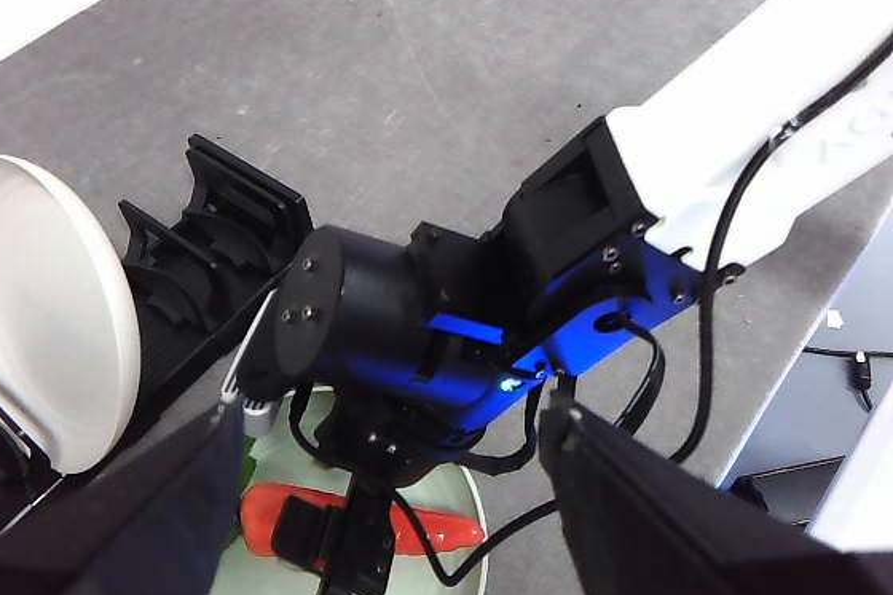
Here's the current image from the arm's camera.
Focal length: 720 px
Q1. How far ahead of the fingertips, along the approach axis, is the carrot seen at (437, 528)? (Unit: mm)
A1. 216 millimeters

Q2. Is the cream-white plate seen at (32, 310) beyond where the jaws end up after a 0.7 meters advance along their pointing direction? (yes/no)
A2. no

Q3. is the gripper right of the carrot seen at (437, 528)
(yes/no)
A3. no

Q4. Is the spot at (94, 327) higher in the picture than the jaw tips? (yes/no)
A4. yes

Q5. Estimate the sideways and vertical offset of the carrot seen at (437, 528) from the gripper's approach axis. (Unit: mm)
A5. right 24 millimeters and down 207 millimeters

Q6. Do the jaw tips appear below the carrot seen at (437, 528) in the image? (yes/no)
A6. no

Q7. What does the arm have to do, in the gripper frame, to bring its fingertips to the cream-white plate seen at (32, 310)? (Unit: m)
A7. left 0.240 meters, down 0.122 meters and forward 0.328 meters

